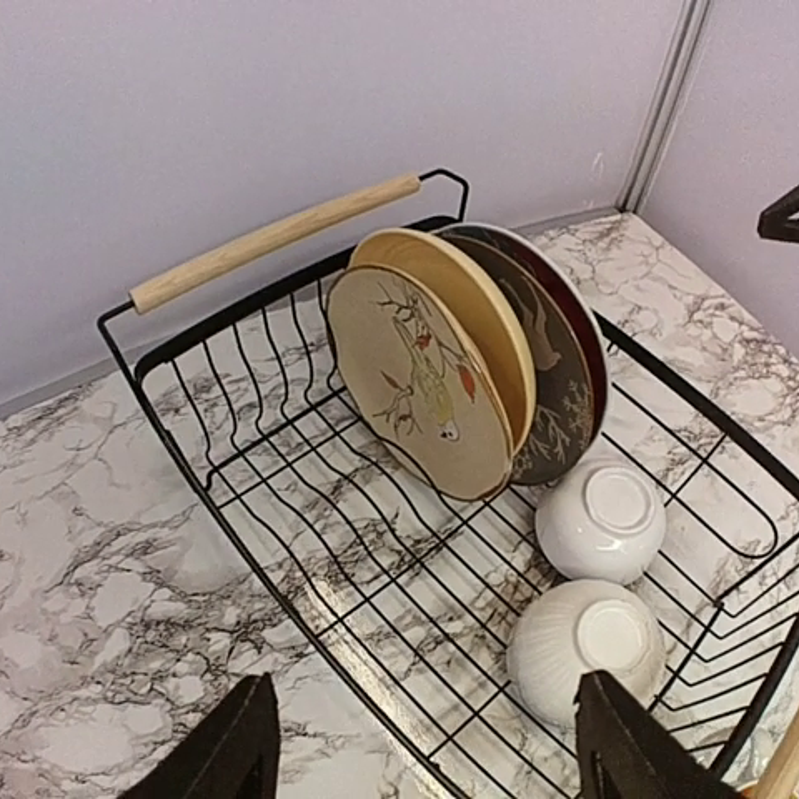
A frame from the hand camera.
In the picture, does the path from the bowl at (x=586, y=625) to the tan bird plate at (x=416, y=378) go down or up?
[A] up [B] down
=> [A]
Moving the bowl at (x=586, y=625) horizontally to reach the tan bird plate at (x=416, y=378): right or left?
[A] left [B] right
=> [A]
